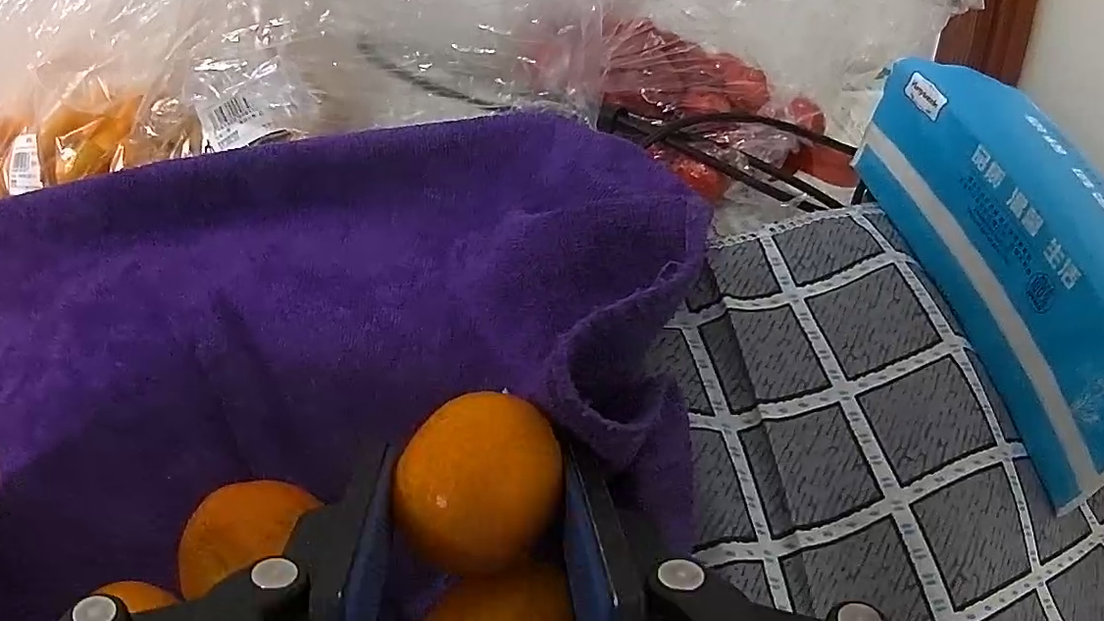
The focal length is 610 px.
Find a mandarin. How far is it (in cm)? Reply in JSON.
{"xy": [479, 477], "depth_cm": 10.2}
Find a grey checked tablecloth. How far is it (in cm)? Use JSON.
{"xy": [859, 426], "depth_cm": 14.6}
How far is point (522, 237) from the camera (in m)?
0.171
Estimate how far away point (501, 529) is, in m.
0.100
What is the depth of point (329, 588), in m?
0.075
